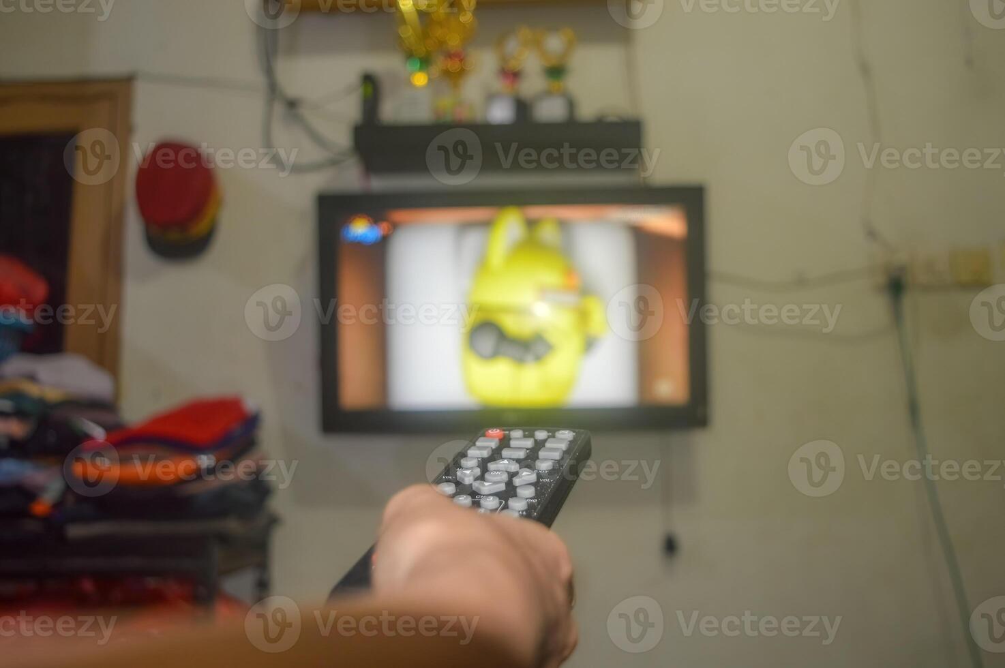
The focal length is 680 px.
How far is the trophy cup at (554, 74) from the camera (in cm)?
136.6
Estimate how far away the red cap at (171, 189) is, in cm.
138.8
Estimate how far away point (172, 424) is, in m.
1.18
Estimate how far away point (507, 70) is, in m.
1.37
